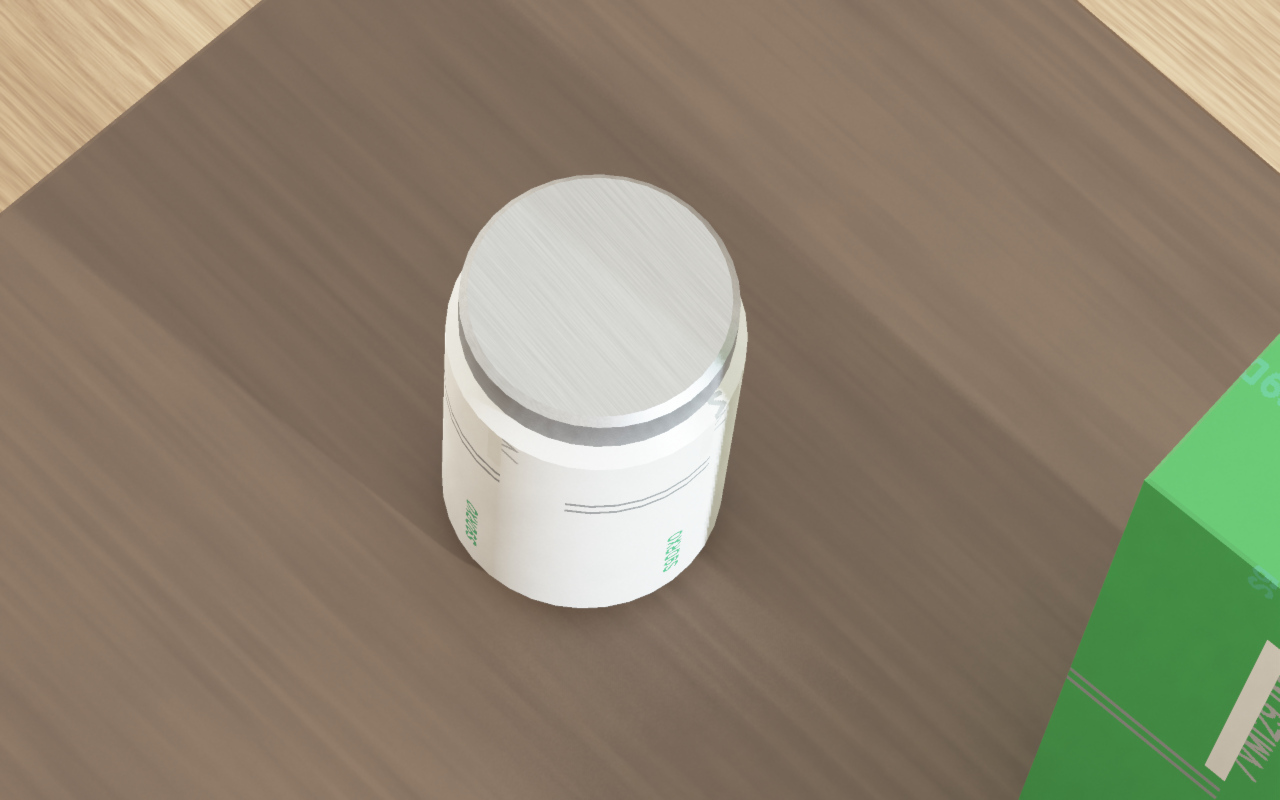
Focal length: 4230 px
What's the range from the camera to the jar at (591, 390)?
About 100.4 cm
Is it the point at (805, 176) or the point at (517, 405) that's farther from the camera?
The point at (805, 176)
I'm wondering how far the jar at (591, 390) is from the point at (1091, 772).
About 15.7 cm
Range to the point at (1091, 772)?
About 103.5 cm
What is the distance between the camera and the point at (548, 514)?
About 104.5 cm
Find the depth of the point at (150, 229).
About 114.3 cm
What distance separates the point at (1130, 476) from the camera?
About 112.7 cm
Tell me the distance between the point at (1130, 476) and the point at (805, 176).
About 12.3 cm
